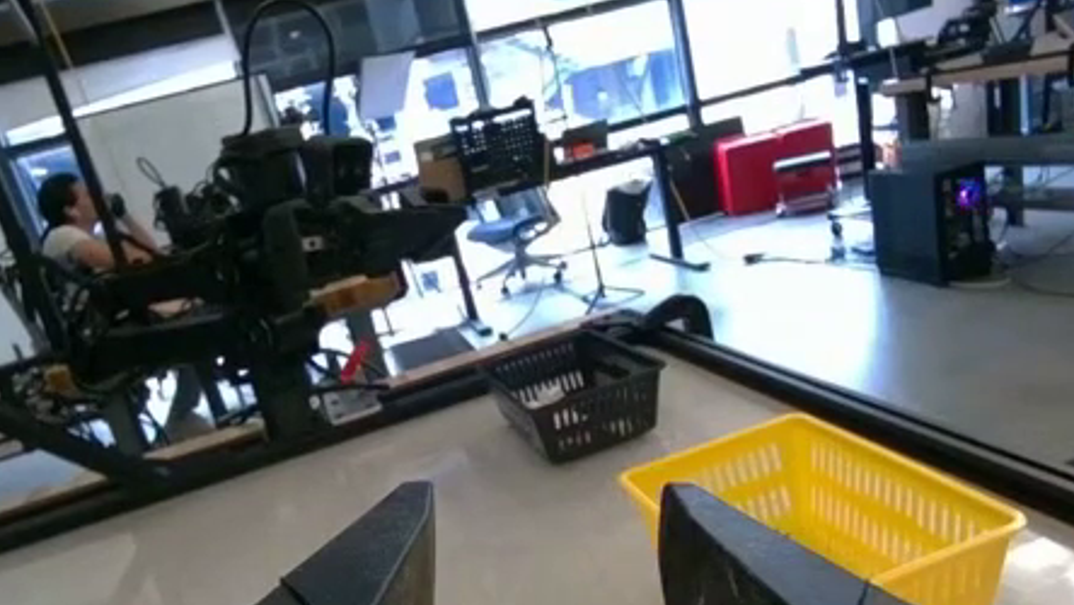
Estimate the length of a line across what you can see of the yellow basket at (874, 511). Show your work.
Real size ≈ 17.0 cm
Opposite edges: (660, 460), (1005, 555)
Apparent size = √((1005 − 660)² + (555 − 460)²) = 358 px
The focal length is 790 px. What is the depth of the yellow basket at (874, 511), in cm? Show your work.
Distance = focal length × real size / apparent size = 790 × 17.0 / 358 = 37.5 cm
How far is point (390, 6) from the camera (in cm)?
359.4
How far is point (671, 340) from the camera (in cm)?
79.1
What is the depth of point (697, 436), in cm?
57.9
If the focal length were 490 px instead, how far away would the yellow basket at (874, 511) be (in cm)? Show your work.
Distance = focal length × real size / apparent size = 490 × 17.0 / 358 = 23.3 cm
